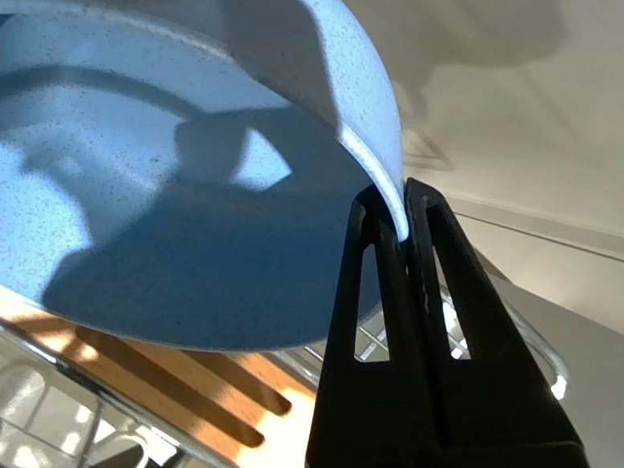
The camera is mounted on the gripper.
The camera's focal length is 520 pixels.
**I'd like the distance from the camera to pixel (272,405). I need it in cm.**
20.8 cm

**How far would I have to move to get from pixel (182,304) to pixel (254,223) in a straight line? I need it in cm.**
3.6 cm

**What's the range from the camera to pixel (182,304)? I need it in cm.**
17.6 cm

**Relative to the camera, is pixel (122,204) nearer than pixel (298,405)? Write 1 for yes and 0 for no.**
1

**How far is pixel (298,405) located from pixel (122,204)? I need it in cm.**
10.3 cm

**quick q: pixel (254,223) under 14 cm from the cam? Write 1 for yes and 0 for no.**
0

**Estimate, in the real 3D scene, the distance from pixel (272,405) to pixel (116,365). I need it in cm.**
6.0 cm

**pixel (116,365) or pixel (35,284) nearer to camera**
pixel (35,284)

